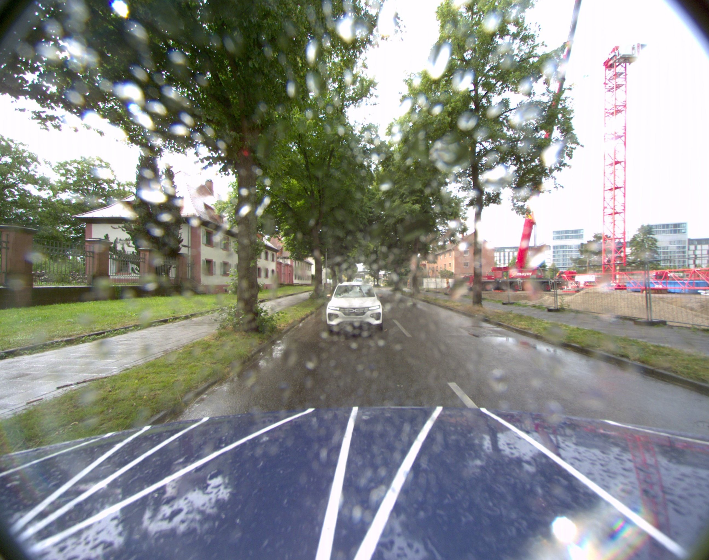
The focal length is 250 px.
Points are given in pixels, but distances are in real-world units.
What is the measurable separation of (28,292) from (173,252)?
9.89 m

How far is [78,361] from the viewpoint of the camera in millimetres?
4821

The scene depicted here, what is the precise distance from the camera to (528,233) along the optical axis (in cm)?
3969

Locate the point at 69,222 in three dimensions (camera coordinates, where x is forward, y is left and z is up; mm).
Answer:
(27433, 31544, 6664)

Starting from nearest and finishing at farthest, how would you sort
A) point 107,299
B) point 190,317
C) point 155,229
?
point 190,317 < point 107,299 < point 155,229

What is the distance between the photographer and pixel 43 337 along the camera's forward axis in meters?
5.91

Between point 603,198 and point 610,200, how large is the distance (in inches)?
61.1

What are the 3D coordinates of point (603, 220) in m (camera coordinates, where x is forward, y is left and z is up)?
(45.89, -45.63, 11.50)

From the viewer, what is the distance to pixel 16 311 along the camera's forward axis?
1016cm

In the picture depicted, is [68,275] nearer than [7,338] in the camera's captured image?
No

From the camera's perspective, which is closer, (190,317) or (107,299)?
(190,317)

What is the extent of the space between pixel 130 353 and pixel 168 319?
12.3 feet

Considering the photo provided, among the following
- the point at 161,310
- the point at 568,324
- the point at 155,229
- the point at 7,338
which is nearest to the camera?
the point at 7,338

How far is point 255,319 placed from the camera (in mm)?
6455

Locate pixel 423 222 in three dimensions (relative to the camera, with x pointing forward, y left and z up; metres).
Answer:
(25.48, -6.89, 6.14)

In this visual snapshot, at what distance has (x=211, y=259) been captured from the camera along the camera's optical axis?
25.7 metres

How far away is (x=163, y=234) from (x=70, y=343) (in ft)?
57.0

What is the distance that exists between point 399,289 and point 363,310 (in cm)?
2906

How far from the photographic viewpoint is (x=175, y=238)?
19961 millimetres

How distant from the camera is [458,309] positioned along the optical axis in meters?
13.0

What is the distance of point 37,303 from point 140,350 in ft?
39.3

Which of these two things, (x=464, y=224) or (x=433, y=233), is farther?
(x=433, y=233)

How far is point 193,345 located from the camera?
6094 millimetres
